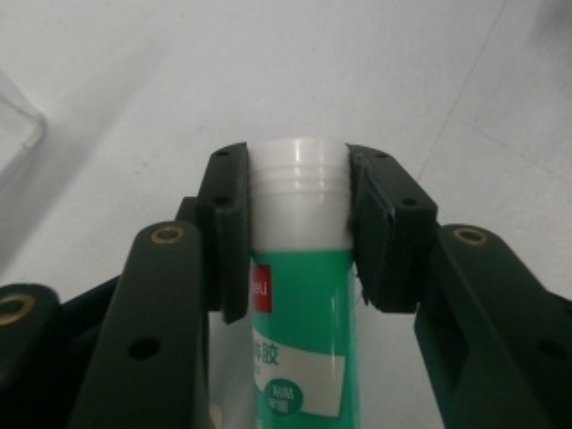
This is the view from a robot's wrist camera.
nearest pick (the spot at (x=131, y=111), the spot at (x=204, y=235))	The spot at (x=204, y=235)
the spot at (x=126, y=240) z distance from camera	12.7 cm
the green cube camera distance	Not in frame
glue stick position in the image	(x=301, y=295)
